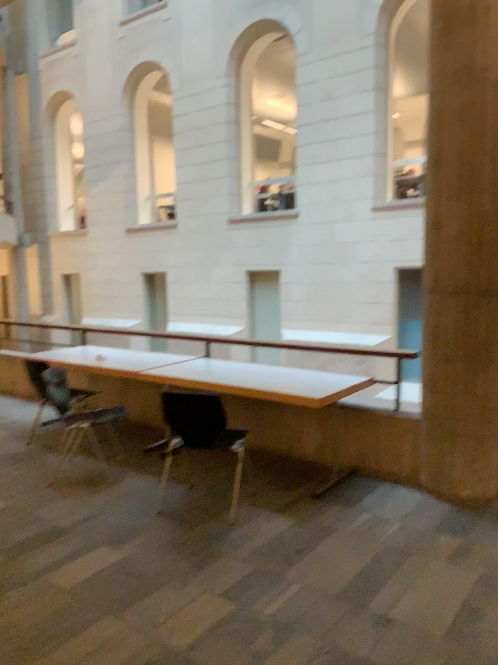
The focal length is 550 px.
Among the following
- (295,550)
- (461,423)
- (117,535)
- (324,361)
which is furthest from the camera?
(324,361)

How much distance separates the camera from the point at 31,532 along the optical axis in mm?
3295

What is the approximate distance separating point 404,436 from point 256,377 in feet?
3.76

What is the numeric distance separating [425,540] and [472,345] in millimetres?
1215

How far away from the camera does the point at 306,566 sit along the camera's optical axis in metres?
2.87

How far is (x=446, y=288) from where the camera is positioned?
3.52 metres

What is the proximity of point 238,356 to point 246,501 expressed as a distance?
5.08ft

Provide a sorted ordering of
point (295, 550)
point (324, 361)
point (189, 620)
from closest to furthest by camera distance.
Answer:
1. point (189, 620)
2. point (295, 550)
3. point (324, 361)

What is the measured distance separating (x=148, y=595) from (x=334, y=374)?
2165 millimetres

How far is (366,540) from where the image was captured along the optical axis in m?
3.14

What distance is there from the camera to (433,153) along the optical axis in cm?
348

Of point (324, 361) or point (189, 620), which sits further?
point (324, 361)

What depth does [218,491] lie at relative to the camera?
153 inches

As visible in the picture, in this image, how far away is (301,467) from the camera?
432cm

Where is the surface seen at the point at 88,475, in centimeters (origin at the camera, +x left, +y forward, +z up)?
(122, 412, -109)

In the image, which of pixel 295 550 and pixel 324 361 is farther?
pixel 324 361

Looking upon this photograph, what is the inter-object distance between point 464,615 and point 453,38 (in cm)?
320

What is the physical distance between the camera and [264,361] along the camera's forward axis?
4797 mm

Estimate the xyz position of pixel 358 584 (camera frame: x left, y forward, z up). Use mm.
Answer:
(-531, 2703, -1248)

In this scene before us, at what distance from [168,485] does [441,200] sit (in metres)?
2.70

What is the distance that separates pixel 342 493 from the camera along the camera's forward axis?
383 centimetres

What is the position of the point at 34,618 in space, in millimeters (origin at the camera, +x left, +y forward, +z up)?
(976, 2477, -1296)
